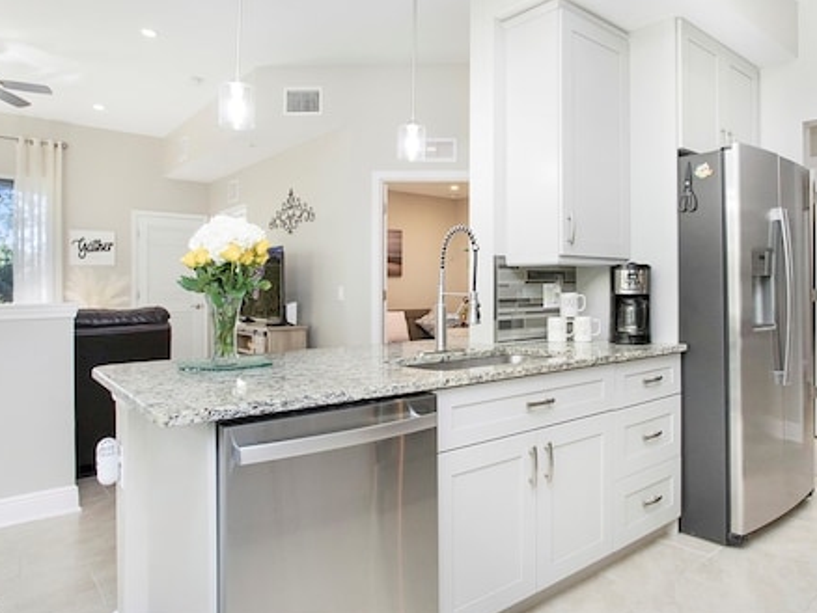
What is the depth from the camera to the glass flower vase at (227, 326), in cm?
182.0
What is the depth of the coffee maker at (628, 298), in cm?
276.0
